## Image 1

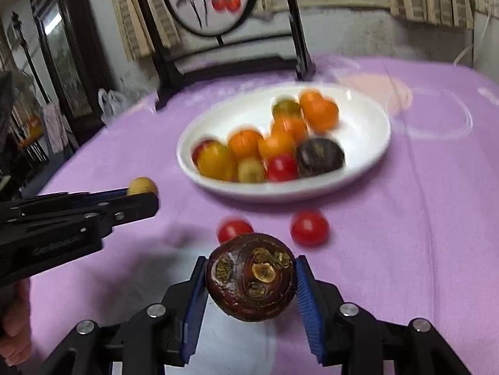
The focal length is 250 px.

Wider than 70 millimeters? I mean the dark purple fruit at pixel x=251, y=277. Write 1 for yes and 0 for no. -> 0
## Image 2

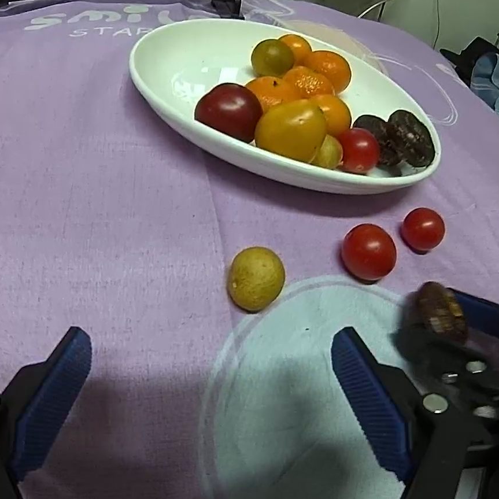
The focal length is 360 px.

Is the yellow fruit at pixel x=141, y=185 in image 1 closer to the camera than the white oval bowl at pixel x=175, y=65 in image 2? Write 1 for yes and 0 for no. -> 1
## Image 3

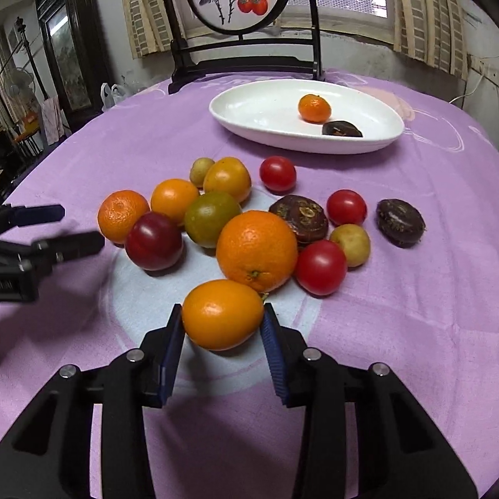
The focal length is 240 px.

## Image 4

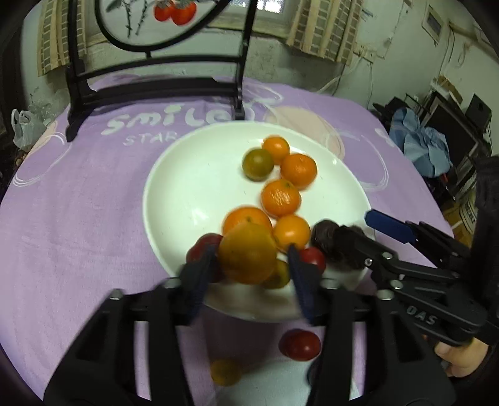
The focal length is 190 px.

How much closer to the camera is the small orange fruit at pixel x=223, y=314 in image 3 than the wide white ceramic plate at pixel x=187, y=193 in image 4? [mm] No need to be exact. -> 106 millimeters
